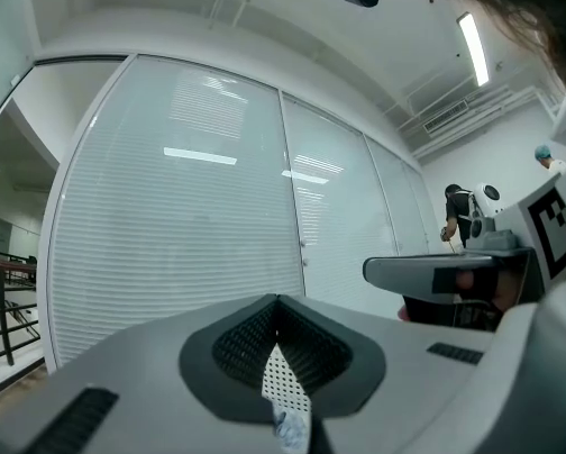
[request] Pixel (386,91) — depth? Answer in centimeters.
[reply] About 199.3 cm.
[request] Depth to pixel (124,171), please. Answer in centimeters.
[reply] About 49.6 cm.
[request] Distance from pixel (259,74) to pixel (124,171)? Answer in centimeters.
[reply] About 122.6 cm.
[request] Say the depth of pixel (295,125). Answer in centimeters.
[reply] About 107.9 cm.
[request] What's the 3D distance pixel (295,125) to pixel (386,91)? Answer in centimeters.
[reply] About 230.5 cm.
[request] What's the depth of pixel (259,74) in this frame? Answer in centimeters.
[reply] About 104.6 cm.
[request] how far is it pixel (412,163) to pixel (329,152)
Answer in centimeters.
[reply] About 254.5 cm.
